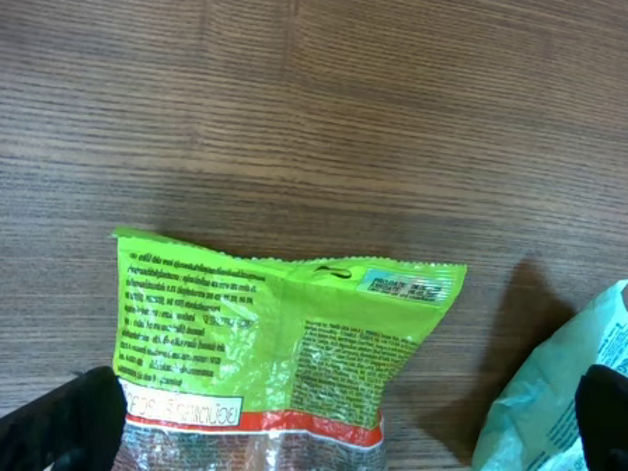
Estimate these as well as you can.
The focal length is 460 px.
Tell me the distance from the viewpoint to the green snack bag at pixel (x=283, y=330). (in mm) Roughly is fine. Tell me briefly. It's about 183mm away.
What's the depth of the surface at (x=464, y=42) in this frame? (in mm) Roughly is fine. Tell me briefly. I'd say 220mm.
